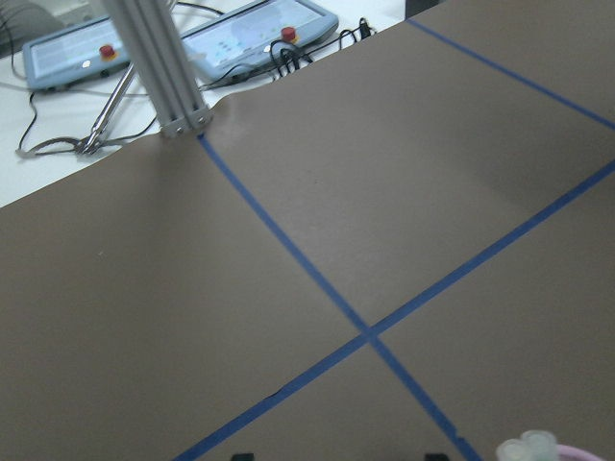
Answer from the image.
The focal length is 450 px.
* **farther item, the surface at 553,149 vs the surface at 97,339:** the surface at 553,149
* **farther item, the surface at 22,155 vs the surface at 528,221:** the surface at 22,155
* **camera-to-surface at 43,154 distance:** 76.8 centimeters
* **greater camera distance (the surface at 54,107, the surface at 18,268):** the surface at 54,107
* **dist the surface at 18,268 to the surface at 97,339:** 14.8 centimeters
